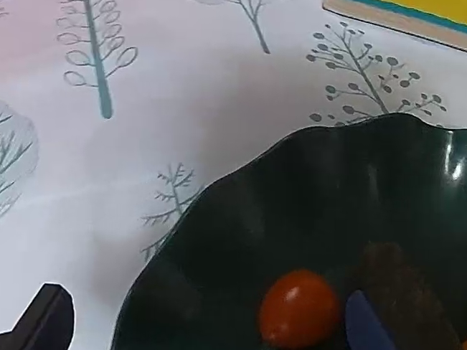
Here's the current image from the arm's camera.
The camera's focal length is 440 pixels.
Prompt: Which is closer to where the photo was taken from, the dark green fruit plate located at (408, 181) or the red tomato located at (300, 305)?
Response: The red tomato

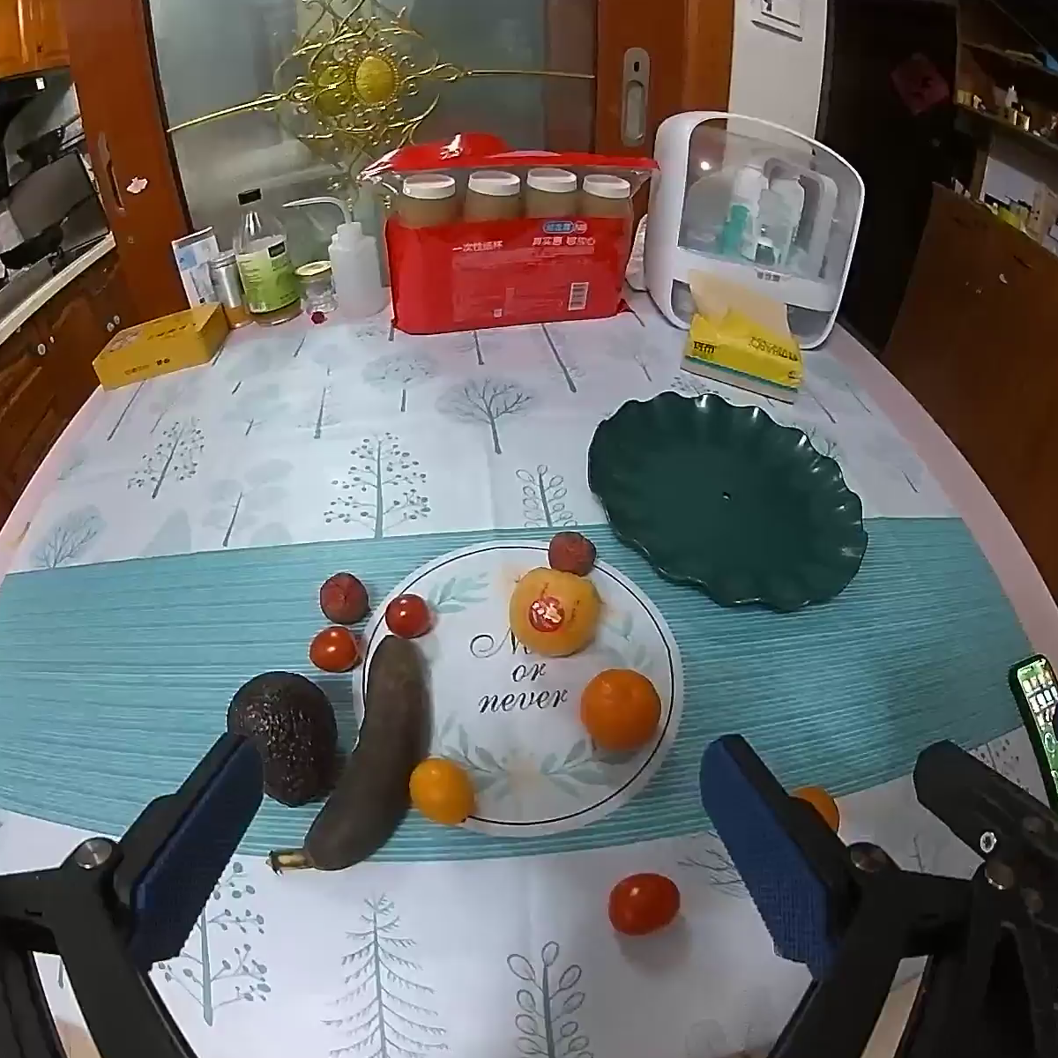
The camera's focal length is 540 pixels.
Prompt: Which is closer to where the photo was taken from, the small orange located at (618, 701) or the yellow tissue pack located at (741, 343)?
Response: The small orange

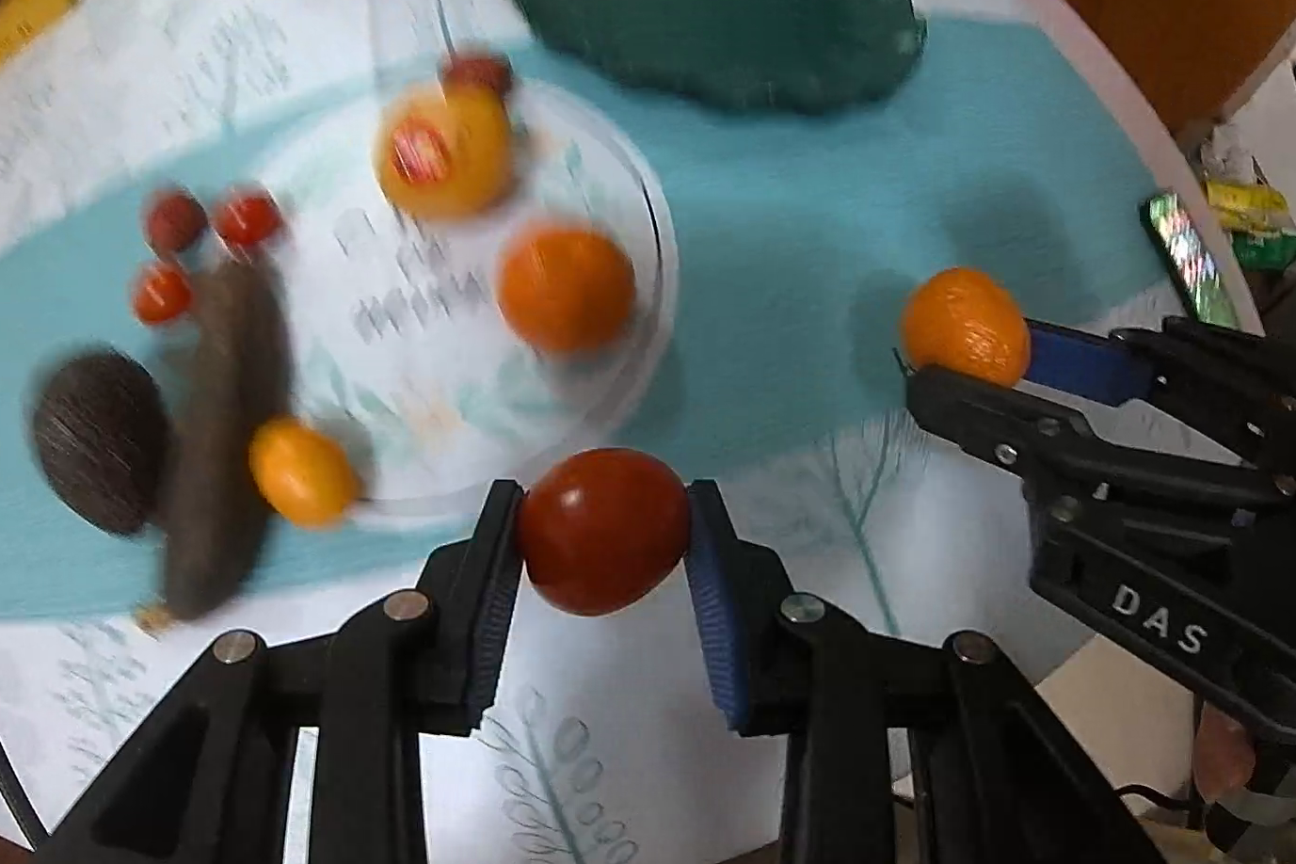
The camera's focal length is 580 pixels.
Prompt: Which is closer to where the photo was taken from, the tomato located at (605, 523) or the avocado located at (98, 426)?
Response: The tomato

